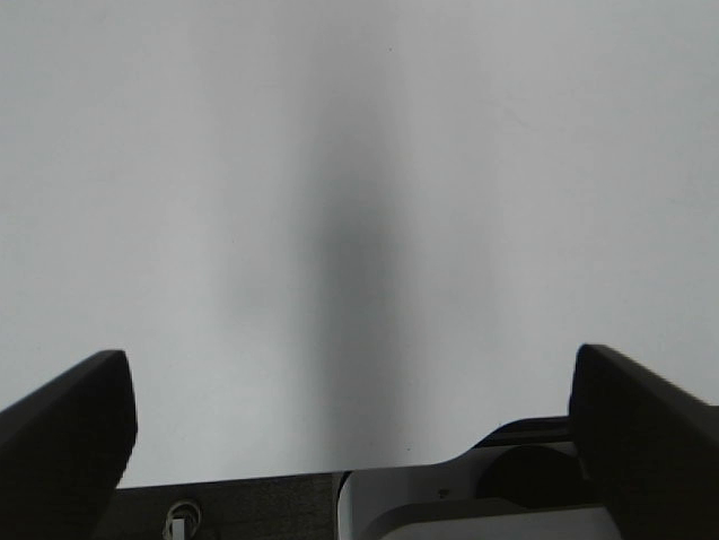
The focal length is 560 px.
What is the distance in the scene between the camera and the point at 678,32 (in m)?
0.349

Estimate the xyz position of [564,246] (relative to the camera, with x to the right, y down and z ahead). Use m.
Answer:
(0.127, -0.014, 0.345)

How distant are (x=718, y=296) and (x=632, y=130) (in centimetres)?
11.8

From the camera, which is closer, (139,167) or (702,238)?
(139,167)

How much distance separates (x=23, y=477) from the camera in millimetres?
83

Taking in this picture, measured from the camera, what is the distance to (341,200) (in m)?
0.331

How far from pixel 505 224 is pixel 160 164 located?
207 mm

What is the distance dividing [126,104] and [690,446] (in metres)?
0.319

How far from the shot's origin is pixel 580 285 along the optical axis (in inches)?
13.65

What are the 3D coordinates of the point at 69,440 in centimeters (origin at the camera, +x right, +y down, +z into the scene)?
(-4.9, 2.9, 9.6)

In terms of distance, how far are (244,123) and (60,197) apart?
11.1 centimetres

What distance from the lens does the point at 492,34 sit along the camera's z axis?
1.106ft

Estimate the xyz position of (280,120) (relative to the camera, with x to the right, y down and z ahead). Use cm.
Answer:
(-4.7, -8.9, 32.6)

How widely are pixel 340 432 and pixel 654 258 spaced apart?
0.725 feet

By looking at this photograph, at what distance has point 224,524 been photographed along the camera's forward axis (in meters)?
1.178

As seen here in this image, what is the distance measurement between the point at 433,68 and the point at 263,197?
129 millimetres

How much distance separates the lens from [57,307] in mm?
315

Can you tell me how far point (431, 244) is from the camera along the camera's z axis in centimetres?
33.7

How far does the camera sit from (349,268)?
33.2 cm

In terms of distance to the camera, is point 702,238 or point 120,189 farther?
point 702,238
